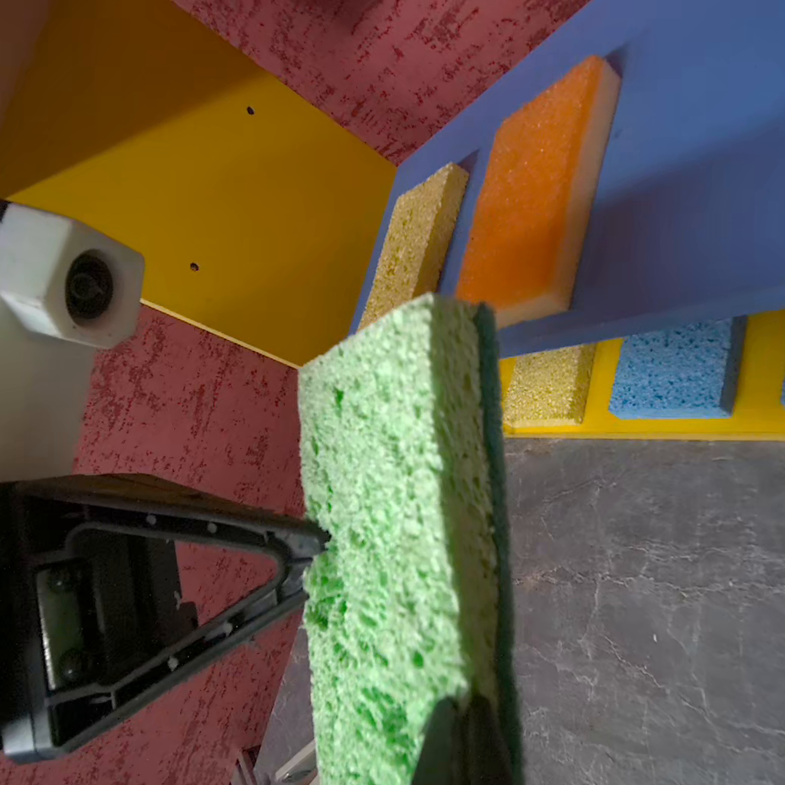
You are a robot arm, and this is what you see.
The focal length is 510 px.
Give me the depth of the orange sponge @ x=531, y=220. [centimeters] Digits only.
23.8

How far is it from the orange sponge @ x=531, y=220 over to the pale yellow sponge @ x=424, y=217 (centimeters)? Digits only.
13.5

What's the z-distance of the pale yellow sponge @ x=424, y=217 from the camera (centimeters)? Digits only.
35.2

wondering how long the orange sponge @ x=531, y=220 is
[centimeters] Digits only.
11.7

